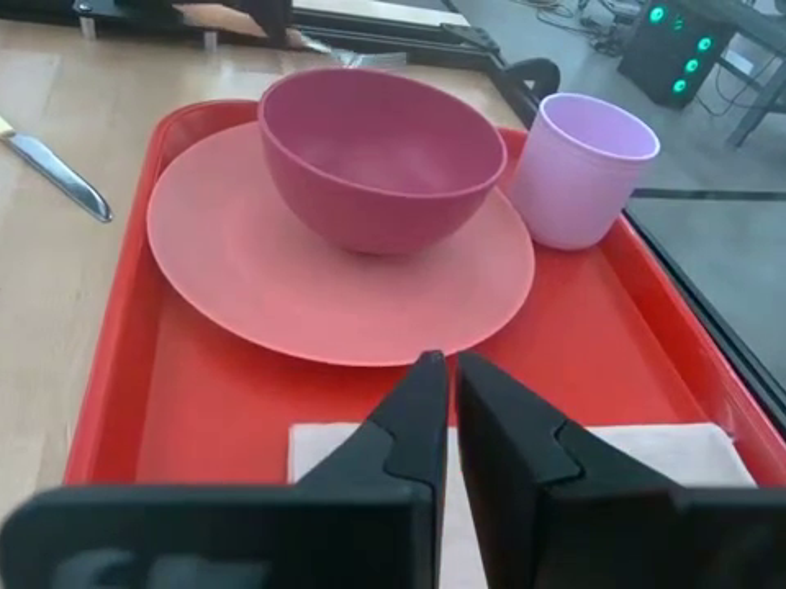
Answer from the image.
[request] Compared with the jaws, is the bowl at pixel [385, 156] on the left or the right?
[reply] Left
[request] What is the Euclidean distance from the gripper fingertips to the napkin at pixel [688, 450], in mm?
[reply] 233 millimetres
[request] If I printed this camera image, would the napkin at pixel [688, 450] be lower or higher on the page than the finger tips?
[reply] Lower
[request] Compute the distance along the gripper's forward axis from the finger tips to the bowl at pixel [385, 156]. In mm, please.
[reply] 294 millimetres
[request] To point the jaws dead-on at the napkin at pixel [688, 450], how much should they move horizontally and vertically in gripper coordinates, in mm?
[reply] 140 millimetres right, 123 millimetres down
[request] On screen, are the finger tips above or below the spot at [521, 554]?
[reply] Above
